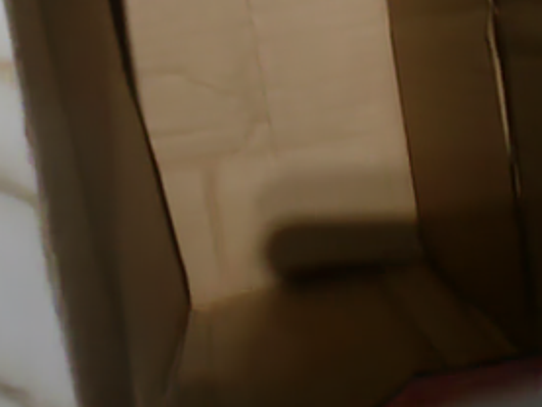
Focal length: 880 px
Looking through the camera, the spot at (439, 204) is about 14.2 inches away.
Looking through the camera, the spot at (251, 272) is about 15.6 inches away.
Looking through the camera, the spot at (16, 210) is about 15.5 inches away.
